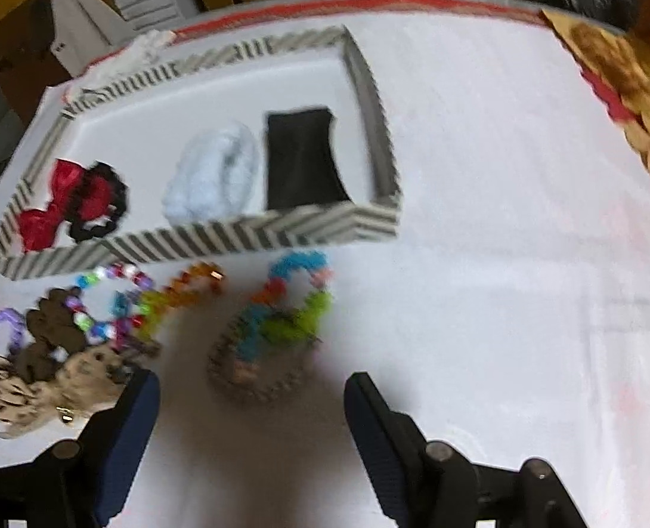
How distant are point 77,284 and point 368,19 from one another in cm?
43.7

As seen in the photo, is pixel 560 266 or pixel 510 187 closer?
pixel 560 266

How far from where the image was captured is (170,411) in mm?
175

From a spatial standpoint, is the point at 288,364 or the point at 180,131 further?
the point at 180,131

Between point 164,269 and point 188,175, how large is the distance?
64 mm

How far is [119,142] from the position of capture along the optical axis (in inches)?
12.16

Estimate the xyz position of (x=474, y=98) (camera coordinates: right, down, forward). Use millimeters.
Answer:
(140, -145, 283)

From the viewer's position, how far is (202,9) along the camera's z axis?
1.002 m

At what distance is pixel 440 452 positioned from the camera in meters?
0.076

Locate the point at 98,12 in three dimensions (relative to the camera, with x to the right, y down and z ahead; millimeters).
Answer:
(-564, -712, 679)

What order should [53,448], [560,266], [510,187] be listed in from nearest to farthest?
[53,448]
[560,266]
[510,187]

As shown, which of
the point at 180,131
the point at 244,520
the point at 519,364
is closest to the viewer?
the point at 244,520

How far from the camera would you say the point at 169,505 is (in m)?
0.148

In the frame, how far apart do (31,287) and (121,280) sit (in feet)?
0.342

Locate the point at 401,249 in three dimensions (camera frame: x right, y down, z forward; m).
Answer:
(0.045, -0.009, 0.213)

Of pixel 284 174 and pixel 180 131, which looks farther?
pixel 180 131

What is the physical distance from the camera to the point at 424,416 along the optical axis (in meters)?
0.164

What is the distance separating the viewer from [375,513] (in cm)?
14.2

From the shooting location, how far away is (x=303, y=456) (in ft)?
0.523

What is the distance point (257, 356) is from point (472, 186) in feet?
0.580

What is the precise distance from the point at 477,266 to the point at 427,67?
0.728 ft

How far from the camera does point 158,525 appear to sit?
0.141 meters

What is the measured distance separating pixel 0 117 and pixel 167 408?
8.989 ft
